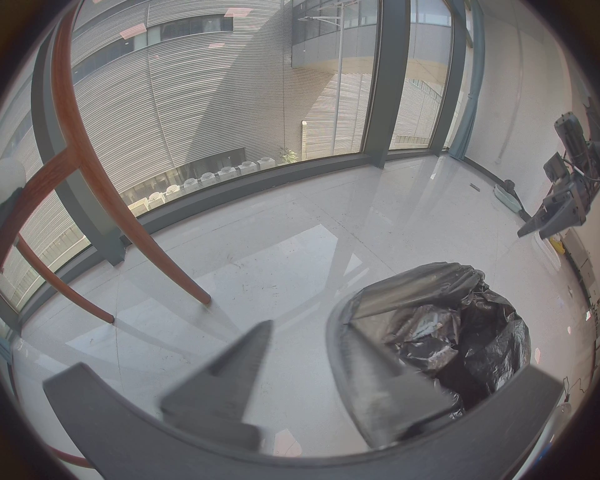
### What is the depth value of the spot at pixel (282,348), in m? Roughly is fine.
Depth: 0.30 m.

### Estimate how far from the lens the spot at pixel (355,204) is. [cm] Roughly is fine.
64 cm.

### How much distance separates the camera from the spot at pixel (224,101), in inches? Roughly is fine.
Somewhere near 17 in.

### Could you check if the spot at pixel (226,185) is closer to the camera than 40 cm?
Nope

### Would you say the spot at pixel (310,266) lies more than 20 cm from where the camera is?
Yep

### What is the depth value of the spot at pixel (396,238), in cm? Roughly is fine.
Looks like 52 cm.

